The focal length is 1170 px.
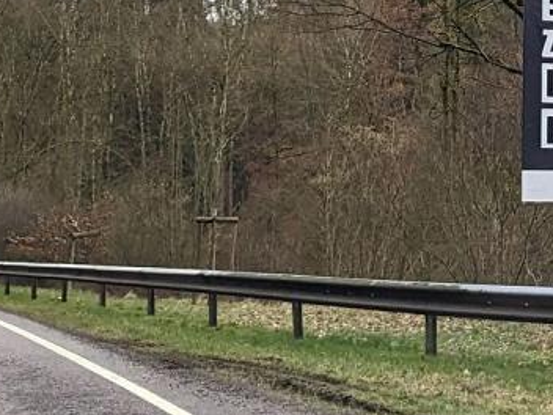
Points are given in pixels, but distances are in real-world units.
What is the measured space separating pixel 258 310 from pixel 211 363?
28.0ft

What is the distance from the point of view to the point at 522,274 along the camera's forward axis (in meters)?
21.6

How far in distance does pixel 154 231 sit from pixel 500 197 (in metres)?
15.2

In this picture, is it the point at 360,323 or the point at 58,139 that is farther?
the point at 58,139

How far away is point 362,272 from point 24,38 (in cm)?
2548

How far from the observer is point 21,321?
1857cm

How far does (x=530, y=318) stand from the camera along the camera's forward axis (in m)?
10.9

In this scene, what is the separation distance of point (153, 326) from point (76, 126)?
2946cm

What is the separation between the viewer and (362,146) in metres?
28.7

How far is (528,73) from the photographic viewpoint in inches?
509

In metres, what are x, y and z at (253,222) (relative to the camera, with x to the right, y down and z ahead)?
(-0.69, 0.45, 35.54)

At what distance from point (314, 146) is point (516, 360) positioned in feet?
70.7

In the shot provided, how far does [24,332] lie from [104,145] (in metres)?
28.4

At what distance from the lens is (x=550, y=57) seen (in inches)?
511

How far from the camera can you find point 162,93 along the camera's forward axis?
41.6 meters

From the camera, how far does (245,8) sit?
118 ft

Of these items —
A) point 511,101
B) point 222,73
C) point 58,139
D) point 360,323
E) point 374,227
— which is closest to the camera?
point 360,323

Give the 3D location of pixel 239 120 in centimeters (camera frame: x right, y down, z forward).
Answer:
(-119, -279, 3750)

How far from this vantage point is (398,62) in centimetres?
3144

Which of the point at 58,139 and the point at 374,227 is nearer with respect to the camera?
the point at 374,227

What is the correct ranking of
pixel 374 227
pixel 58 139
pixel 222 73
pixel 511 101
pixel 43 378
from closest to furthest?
pixel 43 378
pixel 511 101
pixel 374 227
pixel 222 73
pixel 58 139

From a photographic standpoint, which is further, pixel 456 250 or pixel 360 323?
pixel 456 250

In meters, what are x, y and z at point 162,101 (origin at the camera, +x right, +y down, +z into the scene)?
(-4.12, -3.83, 42.24)
